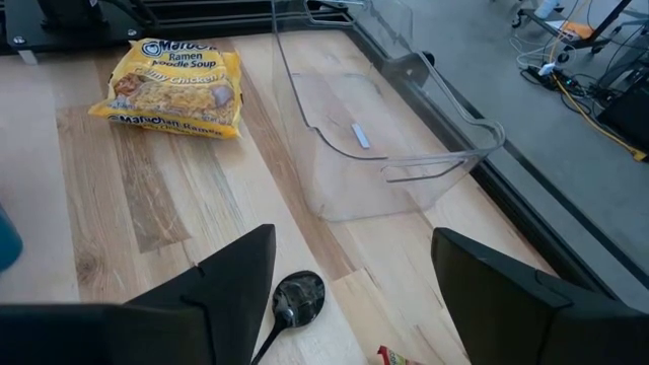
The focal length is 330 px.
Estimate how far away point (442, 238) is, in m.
0.098
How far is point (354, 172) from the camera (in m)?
0.253
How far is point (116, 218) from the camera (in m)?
0.279
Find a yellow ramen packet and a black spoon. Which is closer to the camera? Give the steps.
Yellow ramen packet: at (174, 90), depth ≈ 32.2 cm
Black spoon: at (298, 295), depth ≈ 26.2 cm
Depths: 26.2 < 32.2
Closer: black spoon
